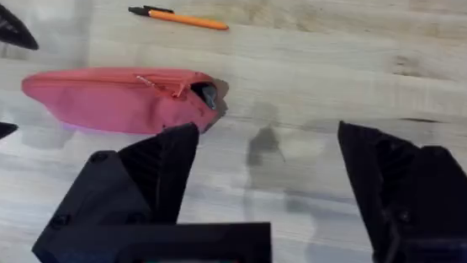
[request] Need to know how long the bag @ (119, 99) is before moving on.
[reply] 21.5 centimetres
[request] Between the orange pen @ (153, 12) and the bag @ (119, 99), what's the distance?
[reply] 15.0 centimetres
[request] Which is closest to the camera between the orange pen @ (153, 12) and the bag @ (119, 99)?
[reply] the bag
